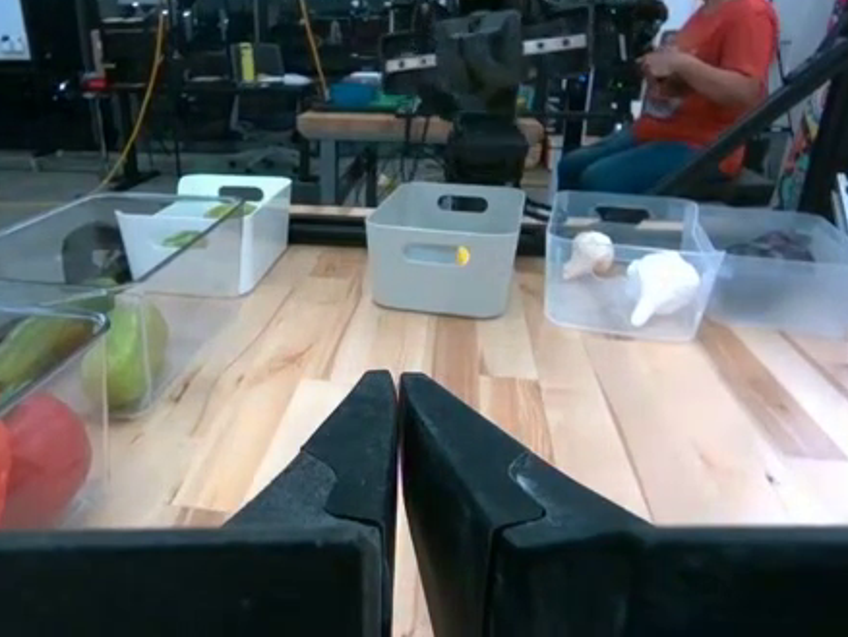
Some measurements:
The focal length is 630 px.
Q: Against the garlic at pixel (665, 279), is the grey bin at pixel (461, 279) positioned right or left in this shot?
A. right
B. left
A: B
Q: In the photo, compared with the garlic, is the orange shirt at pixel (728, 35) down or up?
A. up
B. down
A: A
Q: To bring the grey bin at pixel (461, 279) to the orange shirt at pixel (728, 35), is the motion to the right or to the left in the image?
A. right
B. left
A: A
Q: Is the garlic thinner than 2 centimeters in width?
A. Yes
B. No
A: B
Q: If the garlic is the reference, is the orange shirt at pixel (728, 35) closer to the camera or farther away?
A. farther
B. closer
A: A
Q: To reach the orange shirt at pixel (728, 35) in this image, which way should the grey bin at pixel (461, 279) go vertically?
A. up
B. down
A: A
